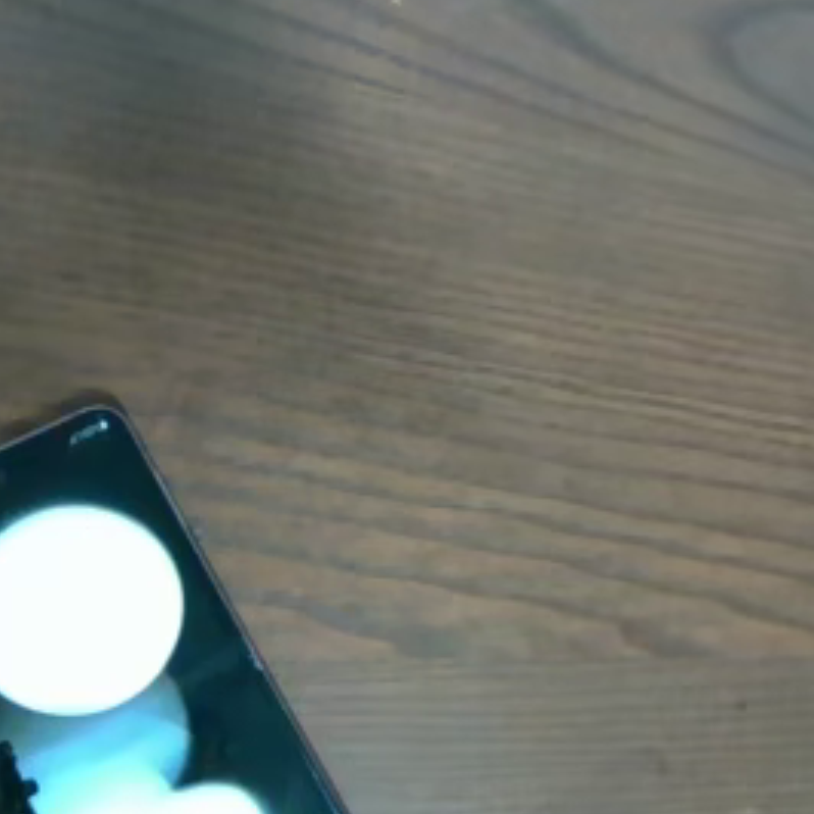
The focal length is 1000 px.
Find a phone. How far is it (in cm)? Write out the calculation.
Location: (35, 546)
Edge pixels: (25, 775), (252, 648)
Apparent size = √((252 − 25)² + (775 − 648)²) = 260 px
Actual size ≈ 6.5 cm
Distance from the camera = focal length × actual size / apparent size = 1000 × 6.5 / 260 = 25.0 cm
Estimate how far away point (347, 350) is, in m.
0.32
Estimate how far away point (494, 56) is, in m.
0.36
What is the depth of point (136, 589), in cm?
27.1
